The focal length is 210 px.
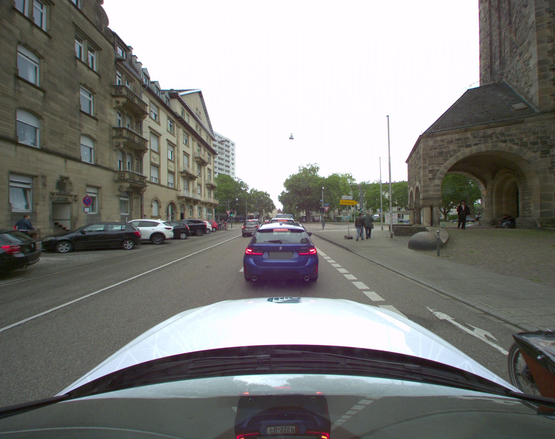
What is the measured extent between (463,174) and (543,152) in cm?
703

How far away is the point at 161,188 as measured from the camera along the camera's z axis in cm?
2471

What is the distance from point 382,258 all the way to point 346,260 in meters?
1.45

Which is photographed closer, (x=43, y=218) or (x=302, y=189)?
(x=43, y=218)

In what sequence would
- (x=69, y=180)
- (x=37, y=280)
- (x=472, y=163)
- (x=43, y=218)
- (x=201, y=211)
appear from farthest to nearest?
(x=201, y=211), (x=472, y=163), (x=69, y=180), (x=43, y=218), (x=37, y=280)

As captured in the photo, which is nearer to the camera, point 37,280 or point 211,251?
point 37,280

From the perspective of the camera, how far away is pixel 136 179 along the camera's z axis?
19141 mm

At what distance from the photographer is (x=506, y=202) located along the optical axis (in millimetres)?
15466

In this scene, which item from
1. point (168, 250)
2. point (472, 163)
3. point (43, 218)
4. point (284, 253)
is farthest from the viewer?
point (472, 163)

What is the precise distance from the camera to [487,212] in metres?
17.1

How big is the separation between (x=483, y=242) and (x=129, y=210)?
25677mm

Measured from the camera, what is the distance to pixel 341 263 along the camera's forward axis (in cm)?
720

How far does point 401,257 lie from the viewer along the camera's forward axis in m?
7.66

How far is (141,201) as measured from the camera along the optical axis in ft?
69.2

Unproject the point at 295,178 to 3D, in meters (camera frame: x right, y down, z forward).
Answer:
(4.88, -13.49, 70.97)

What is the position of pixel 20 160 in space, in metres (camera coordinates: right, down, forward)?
(-14.24, -3.11, 11.35)

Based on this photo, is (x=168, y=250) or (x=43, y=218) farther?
(x=43, y=218)

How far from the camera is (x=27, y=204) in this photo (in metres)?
12.1

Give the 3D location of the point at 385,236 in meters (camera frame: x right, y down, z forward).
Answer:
(7.36, 1.26, 14.76)

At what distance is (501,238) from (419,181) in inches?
246

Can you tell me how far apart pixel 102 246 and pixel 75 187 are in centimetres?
715

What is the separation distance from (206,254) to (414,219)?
18.5 m

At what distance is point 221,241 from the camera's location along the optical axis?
15.9m
